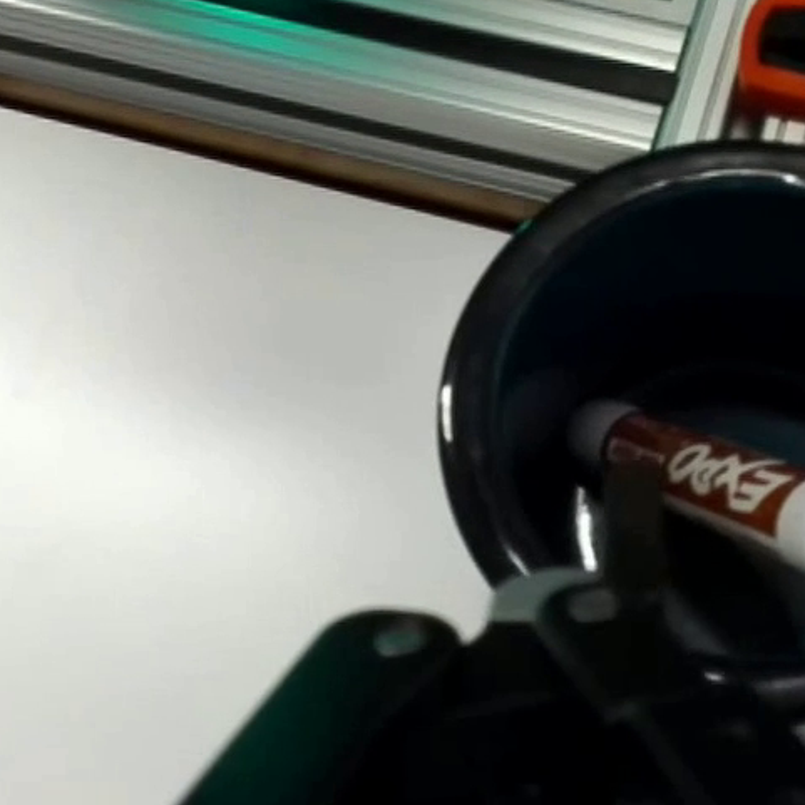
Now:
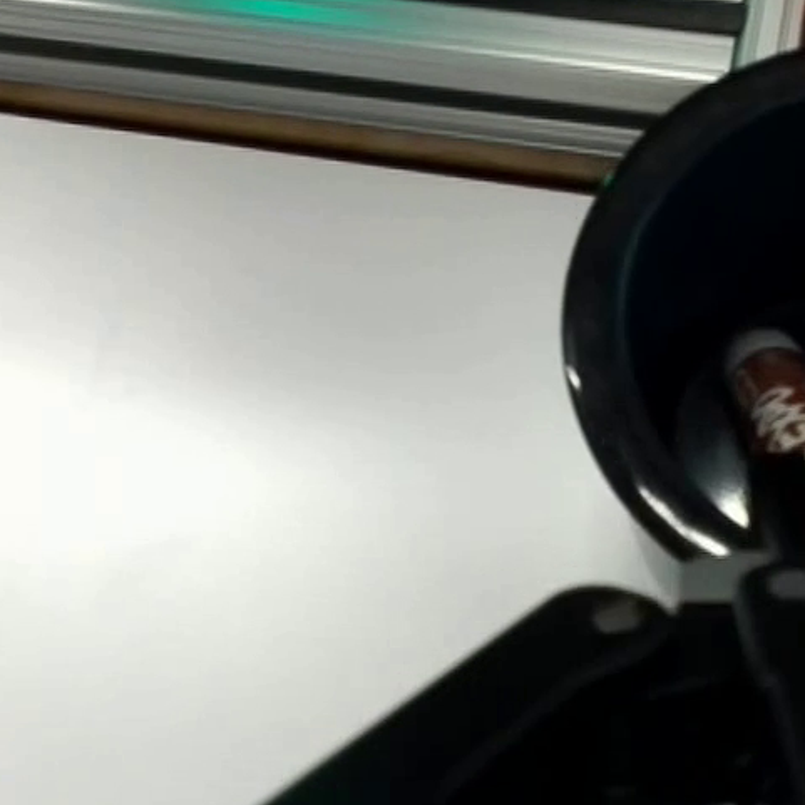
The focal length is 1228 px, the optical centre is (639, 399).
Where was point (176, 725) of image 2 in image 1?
[72, 706]
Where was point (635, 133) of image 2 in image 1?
[561, 185]
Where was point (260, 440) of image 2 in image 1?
[182, 442]
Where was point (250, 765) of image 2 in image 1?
[137, 752]
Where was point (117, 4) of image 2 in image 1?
[87, 13]
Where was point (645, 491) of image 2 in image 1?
[502, 538]
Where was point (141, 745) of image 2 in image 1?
[37, 722]
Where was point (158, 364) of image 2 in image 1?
[94, 358]
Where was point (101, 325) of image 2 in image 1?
[45, 316]
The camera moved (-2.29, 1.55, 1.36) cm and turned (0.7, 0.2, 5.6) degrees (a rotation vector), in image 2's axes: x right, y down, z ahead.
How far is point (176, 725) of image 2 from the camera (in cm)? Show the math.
Same point in image 1: (72, 706)
Lens distortion: small
Without the rotation = (72, 706) rotated by (-0.7, -0.2, -5.6) degrees = (98, 777)
Disparity in x = 98 - 176 = -78 px
Pixels from centre = 98 - 639 = -541 px
Depth = (focal length · move right - pixels from centre · move ahead) / disparity = (1228 · (-2.29) - (-541) · 1.36) / (-78) = (-2812.12 - (-735.76)) / (-78) = -2076.36 / (-78) = 26.6 cm
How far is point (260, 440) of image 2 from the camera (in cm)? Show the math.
Same point in image 1: (182, 442)
Lens distortion: small
Without the rotation = (182, 442) rotated by (-0.7, -0.2, -5.6) degrees = (184, 502)
Disparity in x = 184 - 260 = -76 px
Pixels from centre = 184 - 639 = -455 px
Depth = (focal length · move right - pixels from centre · move ahead) / disparity = (1228 · (-2.29) - (-455) · 1.36) / (-76) = (-2812.12 - (-618.8)) / (-76) = -2193.32 / (-76) = 28.9 cm
